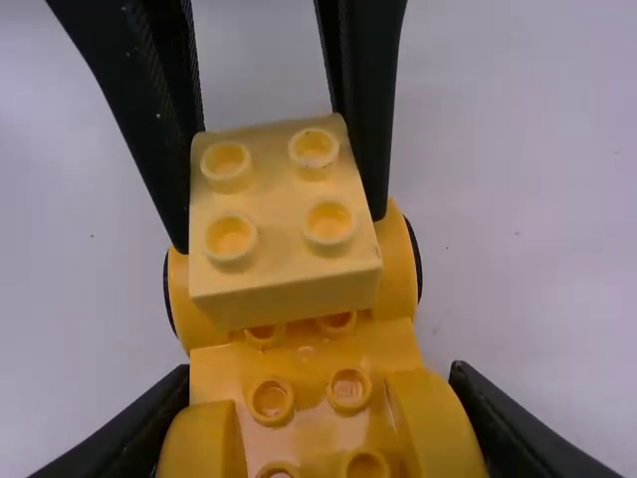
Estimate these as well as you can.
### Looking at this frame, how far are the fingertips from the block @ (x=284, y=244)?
Distance is 44 millimetres.

